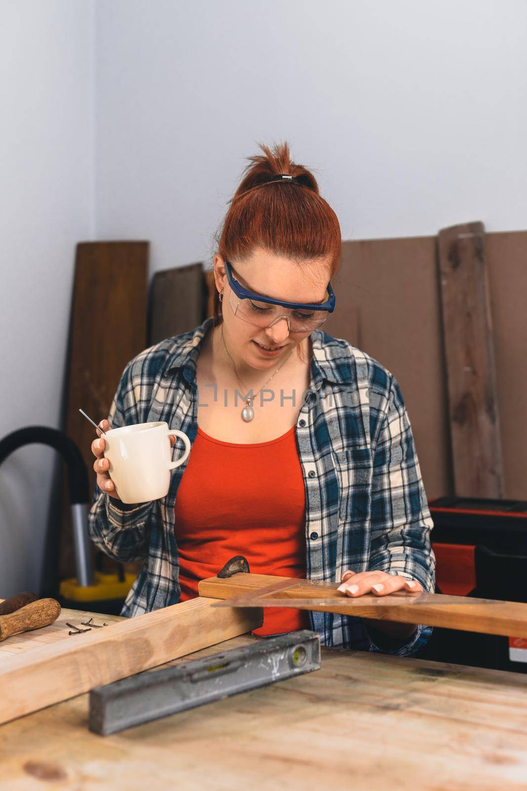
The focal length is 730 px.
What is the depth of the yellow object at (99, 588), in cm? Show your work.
Opposite edges: (59, 589), (132, 584)
Real span ≈ 24.4 cm
Apparent span = √((132 - 59)² + (589 - 584)²) = 73 px
Depth = focal length × real span / apparent span = 730 × 24.4 / 73 = 244.0 cm
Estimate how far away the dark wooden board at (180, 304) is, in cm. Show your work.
Opposite edges: (202, 264), (149, 346)
Real span ≈ 36.1 cm
Apparent span = √((202 - 149)² + (346 - 264)²) = 98 px
Depth = focal length × real span / apparent span = 730 × 36.1 / 98 = 268.9 cm
